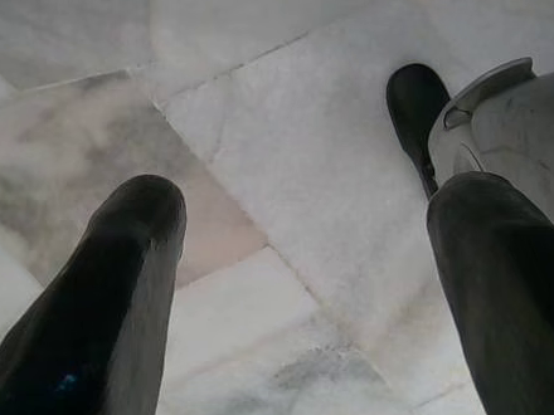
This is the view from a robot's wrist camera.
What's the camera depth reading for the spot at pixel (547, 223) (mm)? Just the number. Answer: 77
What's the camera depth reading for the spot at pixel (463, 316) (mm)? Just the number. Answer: 89
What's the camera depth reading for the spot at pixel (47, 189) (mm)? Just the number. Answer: 634
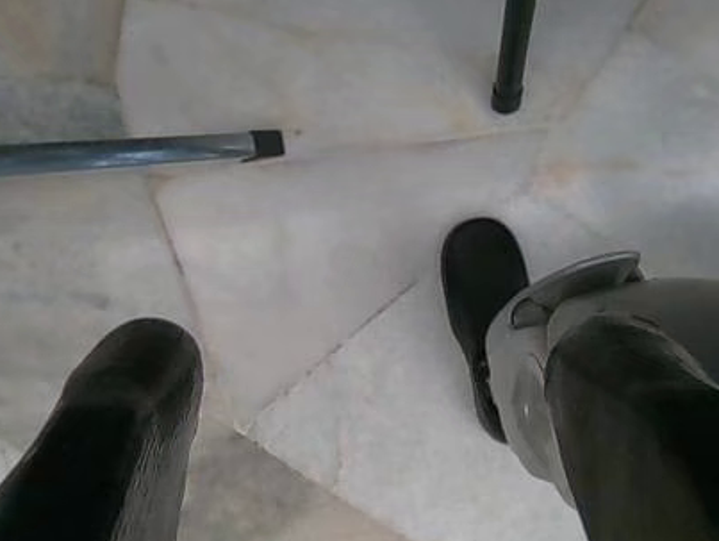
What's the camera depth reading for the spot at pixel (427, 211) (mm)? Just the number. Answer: 583
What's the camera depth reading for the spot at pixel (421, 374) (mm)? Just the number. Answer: 590
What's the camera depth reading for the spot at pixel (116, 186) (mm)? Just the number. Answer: 586
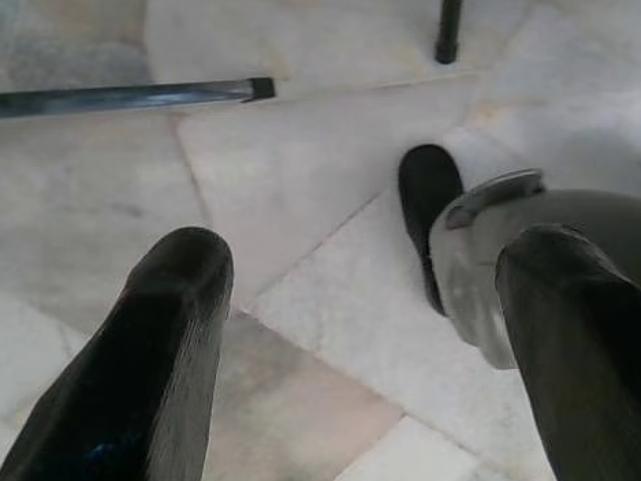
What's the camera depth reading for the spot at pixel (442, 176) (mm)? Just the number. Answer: 546
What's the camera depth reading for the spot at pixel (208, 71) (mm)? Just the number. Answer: 568
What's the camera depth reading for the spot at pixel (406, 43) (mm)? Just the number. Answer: 552
